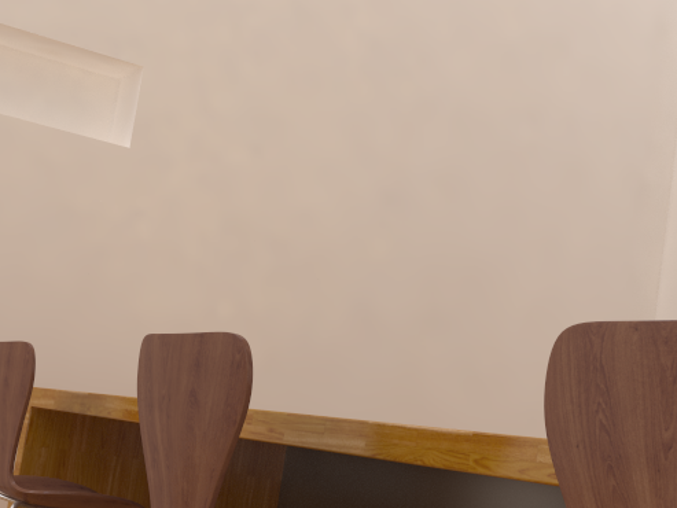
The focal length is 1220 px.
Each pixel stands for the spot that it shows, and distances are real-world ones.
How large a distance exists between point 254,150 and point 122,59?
0.50 metres

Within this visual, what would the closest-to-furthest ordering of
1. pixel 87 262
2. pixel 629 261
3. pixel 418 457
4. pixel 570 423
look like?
1. pixel 570 423
2. pixel 418 457
3. pixel 87 262
4. pixel 629 261

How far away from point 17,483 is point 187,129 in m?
1.45

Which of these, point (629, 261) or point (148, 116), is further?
point (629, 261)

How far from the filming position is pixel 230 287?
12.9ft

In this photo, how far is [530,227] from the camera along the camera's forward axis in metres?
4.53

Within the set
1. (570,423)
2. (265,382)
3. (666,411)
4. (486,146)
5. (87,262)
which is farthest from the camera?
(486,146)

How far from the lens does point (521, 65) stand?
456 centimetres

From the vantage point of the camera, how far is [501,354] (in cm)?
443

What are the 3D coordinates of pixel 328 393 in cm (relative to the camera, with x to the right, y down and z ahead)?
(-3, 47, 408)

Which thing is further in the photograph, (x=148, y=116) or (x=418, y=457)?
(x=148, y=116)

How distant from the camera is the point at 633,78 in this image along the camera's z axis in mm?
4831

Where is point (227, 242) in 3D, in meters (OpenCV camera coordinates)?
(-0.35, -0.04, 3.93)

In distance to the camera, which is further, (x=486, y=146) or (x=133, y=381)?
(x=486, y=146)

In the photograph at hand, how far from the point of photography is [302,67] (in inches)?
162

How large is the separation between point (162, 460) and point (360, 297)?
8.20 feet

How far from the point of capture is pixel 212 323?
389 cm

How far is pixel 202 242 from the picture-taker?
389 centimetres

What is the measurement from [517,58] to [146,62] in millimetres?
1450

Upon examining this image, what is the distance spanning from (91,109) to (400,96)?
106 centimetres

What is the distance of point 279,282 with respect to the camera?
4.01m

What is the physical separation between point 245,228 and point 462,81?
1030 millimetres

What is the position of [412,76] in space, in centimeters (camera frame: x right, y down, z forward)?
(26, -62, 432)
